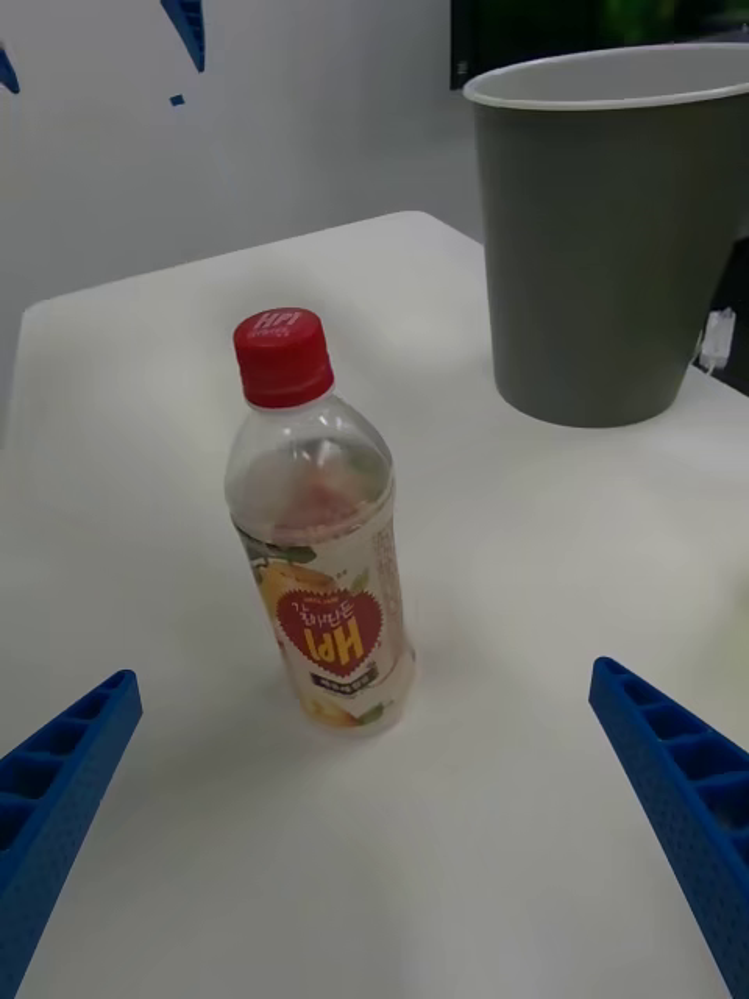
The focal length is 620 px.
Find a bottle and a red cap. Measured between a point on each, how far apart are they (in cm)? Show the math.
Bottle: at (311, 497), depth ≈ 21.5 cm
Red cap: at (276, 359), depth ≈ 19.3 cm
Offset in the image plane ≈ 4.4 cm
Depth offset = 21.5 − 19.3 = 2.2 cm
Straight-line distance = √(offset in the image plane² + depth offset²) = √(4.4² + 2.2²) = 4.9 cm
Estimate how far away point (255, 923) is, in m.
0.251
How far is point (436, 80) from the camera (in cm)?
168.1
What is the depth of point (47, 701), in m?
0.343
